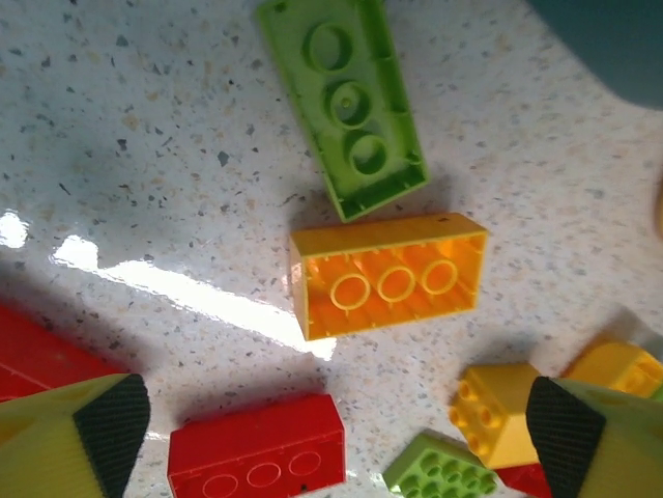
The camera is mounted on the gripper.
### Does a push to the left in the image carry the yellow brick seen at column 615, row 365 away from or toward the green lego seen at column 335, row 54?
Toward

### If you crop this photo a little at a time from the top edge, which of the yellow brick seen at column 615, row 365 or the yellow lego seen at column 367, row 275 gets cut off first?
The yellow lego

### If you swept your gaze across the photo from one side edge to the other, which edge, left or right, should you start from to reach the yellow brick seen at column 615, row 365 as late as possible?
Left

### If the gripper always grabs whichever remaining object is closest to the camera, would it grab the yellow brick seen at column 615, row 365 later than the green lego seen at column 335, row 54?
Yes

